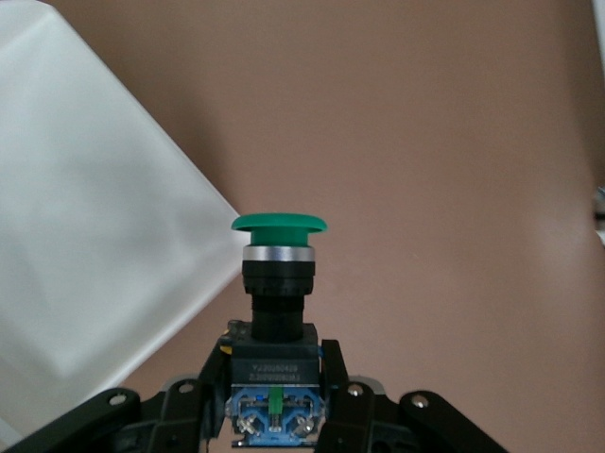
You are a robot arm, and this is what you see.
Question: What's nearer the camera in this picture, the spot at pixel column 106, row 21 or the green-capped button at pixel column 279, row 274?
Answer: The green-capped button at pixel column 279, row 274.

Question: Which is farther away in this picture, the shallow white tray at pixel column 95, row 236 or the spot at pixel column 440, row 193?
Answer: The spot at pixel column 440, row 193.

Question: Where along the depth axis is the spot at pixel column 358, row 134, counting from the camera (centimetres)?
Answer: Approximately 40.1 cm.

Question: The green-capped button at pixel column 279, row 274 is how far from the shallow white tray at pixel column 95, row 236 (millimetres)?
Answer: Approximately 231 mm.

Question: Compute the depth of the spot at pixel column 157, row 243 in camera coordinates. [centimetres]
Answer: Approximately 30.2 cm.

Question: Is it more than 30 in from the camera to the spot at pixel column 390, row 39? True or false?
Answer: False.

